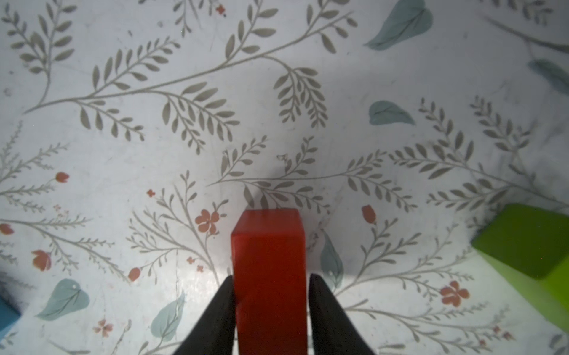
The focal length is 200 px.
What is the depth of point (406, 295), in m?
0.110
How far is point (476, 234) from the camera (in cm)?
10.5
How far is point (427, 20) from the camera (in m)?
0.095
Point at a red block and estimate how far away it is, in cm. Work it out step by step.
Position in the image: (267, 235)
Opposite edges: (233, 283), (306, 281)
Size in pixels = √((306 − 233)² + (283 − 281)²) = 73 px
Real size ≈ 2.8 cm
Depth = focal length × real size / size in pixels = 200 × 2.8 / 73 = 7.7 cm
